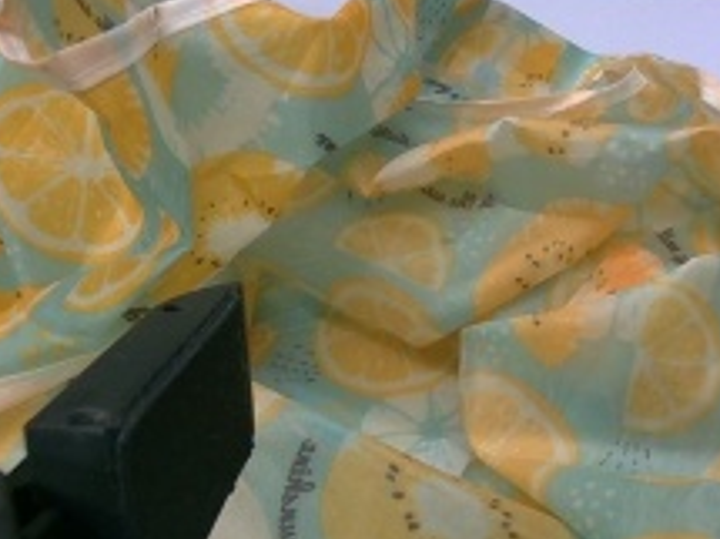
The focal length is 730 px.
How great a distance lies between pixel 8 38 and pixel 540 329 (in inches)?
4.84

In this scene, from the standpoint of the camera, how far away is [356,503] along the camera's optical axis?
0.452 ft

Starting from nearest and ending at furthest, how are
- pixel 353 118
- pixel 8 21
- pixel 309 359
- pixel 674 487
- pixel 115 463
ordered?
pixel 115 463
pixel 674 487
pixel 8 21
pixel 353 118
pixel 309 359

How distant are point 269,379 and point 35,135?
92mm

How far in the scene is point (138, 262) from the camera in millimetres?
160

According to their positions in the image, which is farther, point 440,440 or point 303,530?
point 440,440

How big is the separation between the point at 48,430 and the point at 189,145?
0.117m

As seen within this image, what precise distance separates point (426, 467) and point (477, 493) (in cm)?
1.1

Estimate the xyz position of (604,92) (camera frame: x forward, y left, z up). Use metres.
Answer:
(0.213, -0.074, 0.054)

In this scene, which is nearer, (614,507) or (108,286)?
(614,507)

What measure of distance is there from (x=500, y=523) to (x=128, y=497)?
85mm

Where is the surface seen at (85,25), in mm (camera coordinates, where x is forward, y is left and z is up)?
(163, 57, 52)

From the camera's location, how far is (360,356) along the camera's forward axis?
22.2cm

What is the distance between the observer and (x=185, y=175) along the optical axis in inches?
6.65

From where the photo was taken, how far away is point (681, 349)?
14.1cm

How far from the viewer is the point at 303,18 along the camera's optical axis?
6.49 inches

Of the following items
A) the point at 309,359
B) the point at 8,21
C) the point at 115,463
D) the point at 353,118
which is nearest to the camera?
the point at 115,463

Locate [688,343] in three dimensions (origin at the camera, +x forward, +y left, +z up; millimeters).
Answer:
(140, -66, -15)

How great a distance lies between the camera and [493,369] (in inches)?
6.47

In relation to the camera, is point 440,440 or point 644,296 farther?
point 440,440

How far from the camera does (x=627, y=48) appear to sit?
348 mm

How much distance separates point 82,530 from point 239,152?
0.385 ft

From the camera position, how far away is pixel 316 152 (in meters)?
0.171
